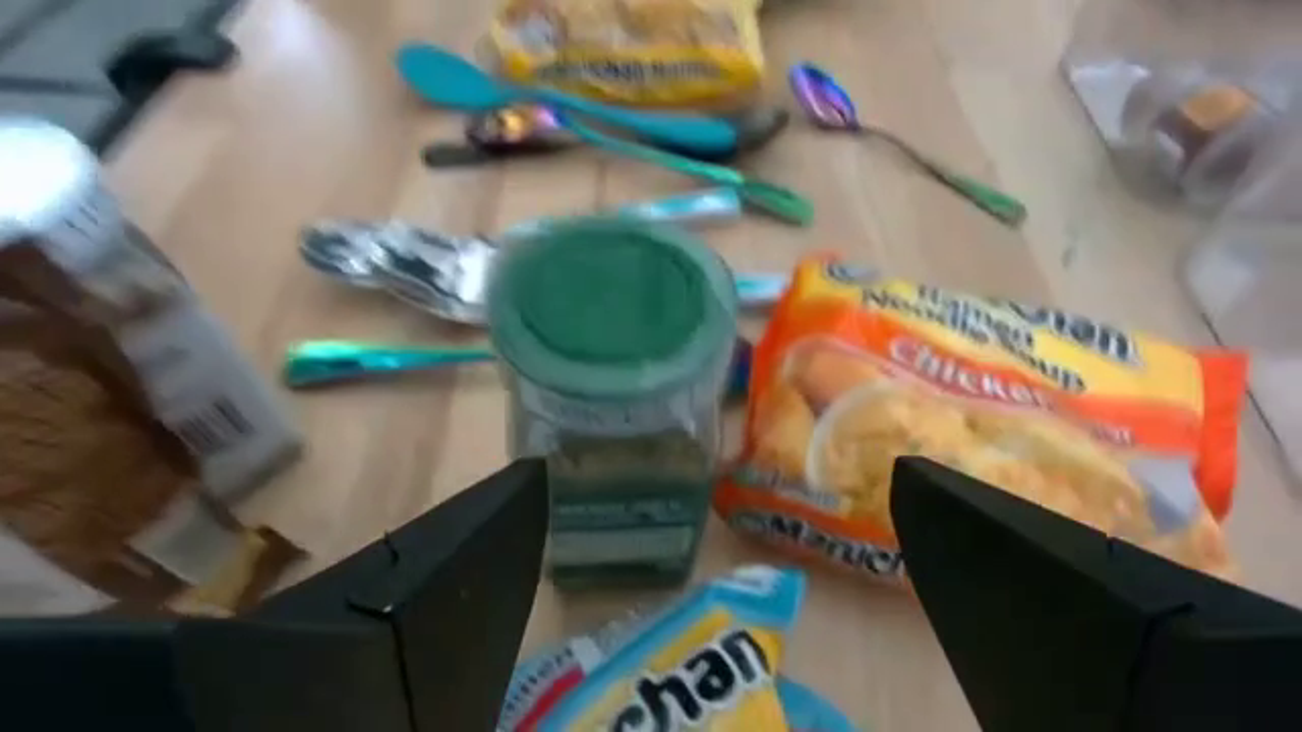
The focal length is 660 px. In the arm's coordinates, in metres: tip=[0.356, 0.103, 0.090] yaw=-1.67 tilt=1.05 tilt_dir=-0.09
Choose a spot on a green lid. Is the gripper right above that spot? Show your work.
Green lid: at (611, 387)
Going straight down, the gripper lands at: (704, 599)
Error right in the image: about -0.017 m
Error up in the image: about 0.010 m
Image right, in the arm's axes = (cos(yaw), sin(yaw)) = (cos(-1.67), sin(-1.67)) = (-0.099, -0.995)
Image up, in the arm's axes = (-sin(yaw), cos(yaw)) = (0.995, -0.099)
Move = error right * image right + error up * image up = -0.017 * (-0.099, -0.995) + 0.010 * (0.995, -0.099) = (0.012, 0.016) m
New position = tip + move = (0.356, 0.103) + (0.012, 0.016) = (0.368, 0.119) m
Distance to move = sqrt(0.012^2 + 0.016^2) = 0.02000 m
Lined up (within 0.02 m)? 0.02000 >= 0.02, so no
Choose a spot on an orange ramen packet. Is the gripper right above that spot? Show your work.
Orange ramen packet: at (997, 428)
Going straight down, the gripper lands at: (704, 599)
Error right in the image: about 0.076 m
Error up in the image: about 0.039 m
Image right, in the arm's axes = (cos(yaw), sin(yaw)) = (cos(-1.67), sin(-1.67)) = (-0.099, -0.995)
Image up, in the arm's axes = (-sin(yaw), cos(yaw)) = (0.995, -0.099)
Move = error right * image right + error up * image up = 0.076 * (-0.099, -0.995) + 0.039 * (0.995, -0.099) = (0.031, -0.079) m
New position = tip + move = (0.356, 0.103) + (0.031, -0.079) = (0.387, 0.024) m
Distance to move = sqrt(0.031^2 + (-0.079)^2) = 0.085 m
Lined up (within 0.02 m)? 0.085 >= 0.02, so no
